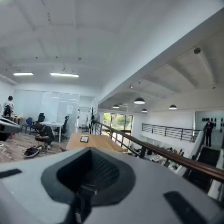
Question: In terms of distance from the camera, by what margin does the surface at (x=107, y=92) exceed the desk at (x=96, y=142)?
Answer: 4.6 feet

Question: Estimate depth: the surface at (x=56, y=124).
Answer: 9.4 feet

Question: What distance is the surface at (x=52, y=73) from the camera at?
Answer: 7.5 feet

Question: Say which is nearer to the lens: the surface at (x=38, y=120) or the surface at (x=34, y=151).
Answer: The surface at (x=34, y=151)

